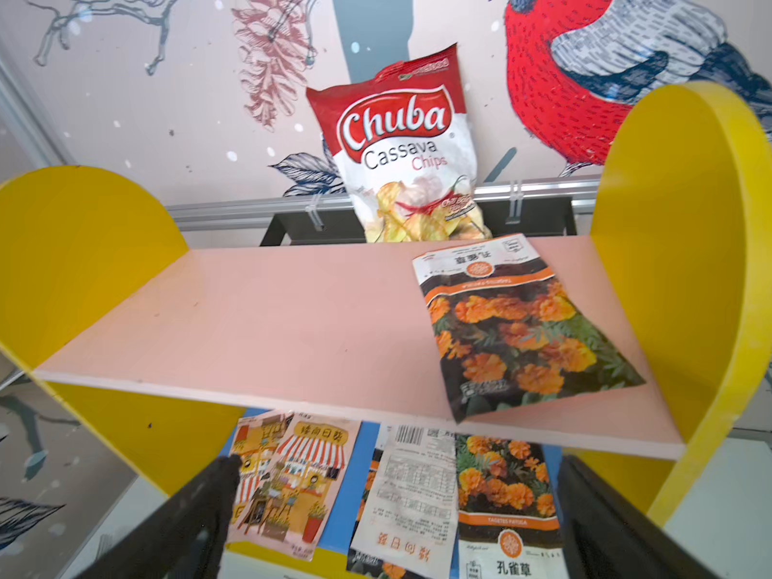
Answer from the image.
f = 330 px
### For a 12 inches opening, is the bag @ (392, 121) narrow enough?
Yes.

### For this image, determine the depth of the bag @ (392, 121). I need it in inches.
~14.1 inches.

